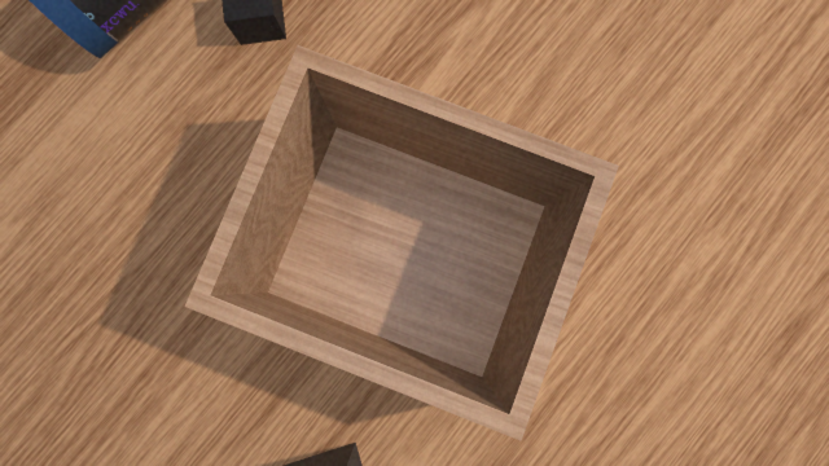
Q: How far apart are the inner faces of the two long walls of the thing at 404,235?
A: 10.8cm
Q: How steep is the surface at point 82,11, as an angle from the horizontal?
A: 52 degrees
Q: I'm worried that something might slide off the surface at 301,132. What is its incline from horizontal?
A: 90 degrees
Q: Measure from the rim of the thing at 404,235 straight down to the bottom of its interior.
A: 8.6cm
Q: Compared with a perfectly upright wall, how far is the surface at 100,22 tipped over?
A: 18 degrees
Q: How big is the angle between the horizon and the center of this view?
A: 84 degrees
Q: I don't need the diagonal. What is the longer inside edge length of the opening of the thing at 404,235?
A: 13.6cm
